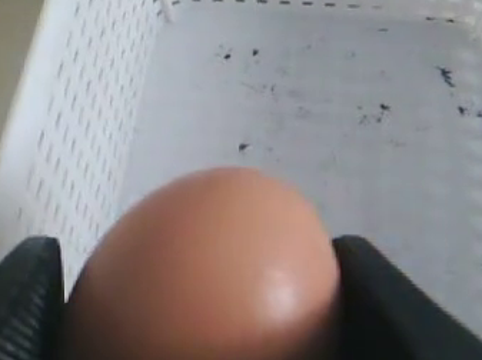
Q1. Viewed in portrait after an anticlockwise quarter-turn, does the basket near [385, 12] lie toward the top or bottom?
A1. top

Q2. A card covers exactly one half of the image, left or right. Which half must it be if the part of the basket near [385, 12] is hidden?
A2. right

